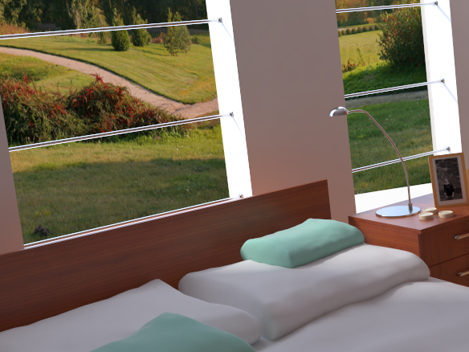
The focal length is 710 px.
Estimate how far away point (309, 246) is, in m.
2.300
